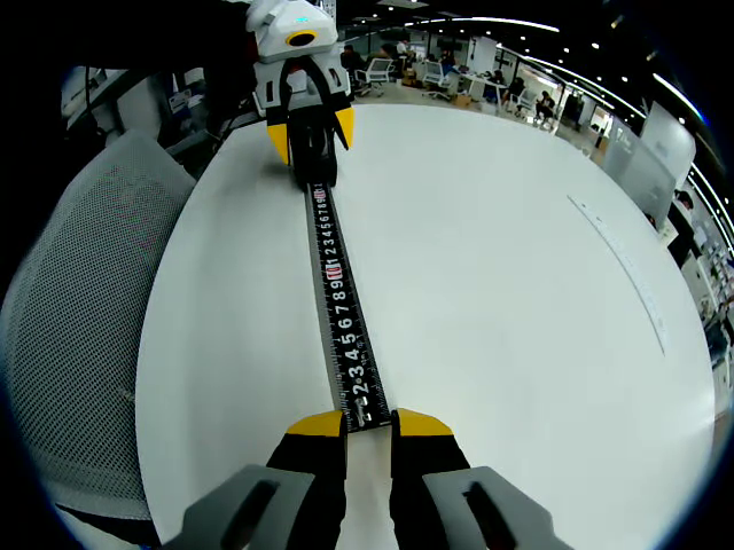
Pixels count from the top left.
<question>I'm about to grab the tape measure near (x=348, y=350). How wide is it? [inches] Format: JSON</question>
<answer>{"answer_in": 1.0}</answer>
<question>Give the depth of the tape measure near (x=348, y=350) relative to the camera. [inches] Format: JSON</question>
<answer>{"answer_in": 5.5}</answer>
